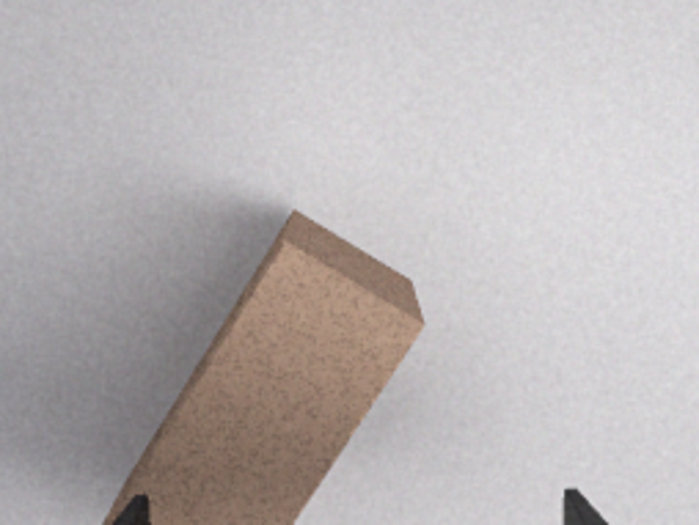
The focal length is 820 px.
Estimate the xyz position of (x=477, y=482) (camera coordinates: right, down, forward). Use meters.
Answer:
(0.032, 0.055, 0.210)

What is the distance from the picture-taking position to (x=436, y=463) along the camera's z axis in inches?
8.23

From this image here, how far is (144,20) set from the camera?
184 mm

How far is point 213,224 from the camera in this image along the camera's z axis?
0.640ft

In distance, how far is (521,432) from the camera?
0.680ft

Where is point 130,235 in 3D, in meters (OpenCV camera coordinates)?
(-0.052, -0.007, 0.196)

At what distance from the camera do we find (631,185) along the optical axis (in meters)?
0.193

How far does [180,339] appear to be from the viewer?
0.661 feet

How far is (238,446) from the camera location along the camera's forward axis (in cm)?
16.8

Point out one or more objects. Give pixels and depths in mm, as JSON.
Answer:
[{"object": "box", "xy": [265, 419], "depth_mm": 167}]

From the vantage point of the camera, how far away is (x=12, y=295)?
0.199m
